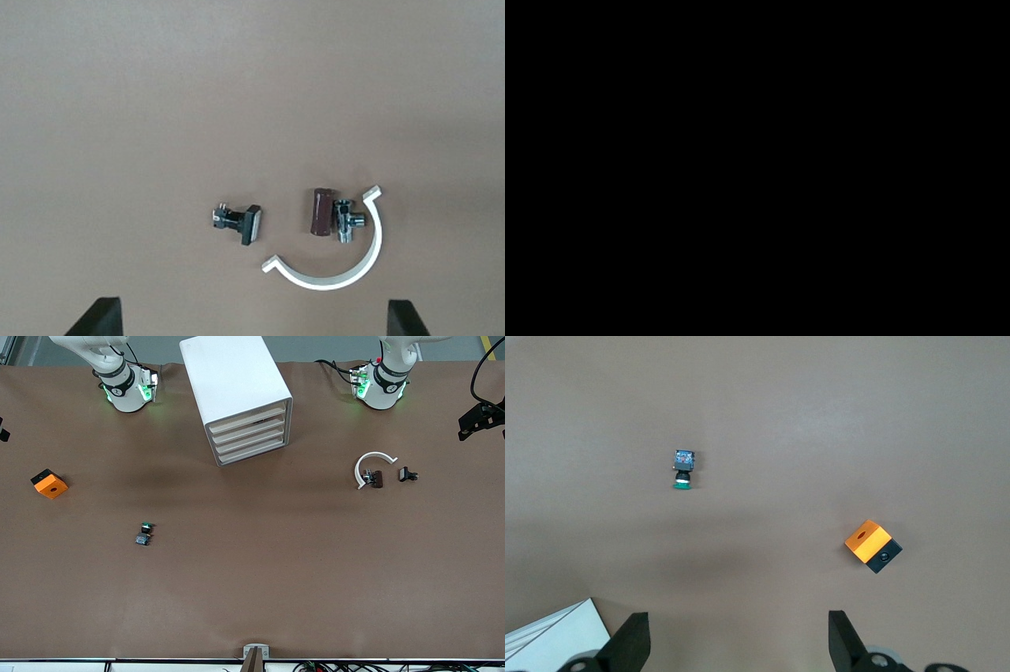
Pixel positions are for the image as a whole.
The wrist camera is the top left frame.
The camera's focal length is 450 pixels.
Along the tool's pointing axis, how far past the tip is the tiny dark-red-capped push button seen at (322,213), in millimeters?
440

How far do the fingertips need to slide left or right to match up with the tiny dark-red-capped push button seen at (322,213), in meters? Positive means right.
0.063

